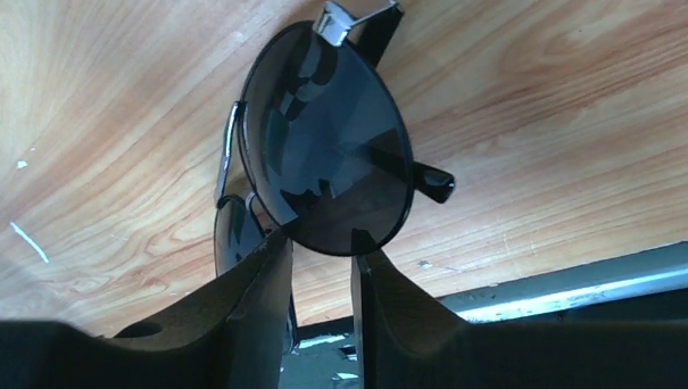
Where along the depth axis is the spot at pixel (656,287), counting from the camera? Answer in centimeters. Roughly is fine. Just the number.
15

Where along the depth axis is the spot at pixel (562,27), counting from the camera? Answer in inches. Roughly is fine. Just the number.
4

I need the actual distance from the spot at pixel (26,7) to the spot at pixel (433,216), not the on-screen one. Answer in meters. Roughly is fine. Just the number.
0.13

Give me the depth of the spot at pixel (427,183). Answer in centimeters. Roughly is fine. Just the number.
13

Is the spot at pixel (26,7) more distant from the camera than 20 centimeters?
Nope.

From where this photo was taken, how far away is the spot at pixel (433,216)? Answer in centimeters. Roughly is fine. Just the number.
15

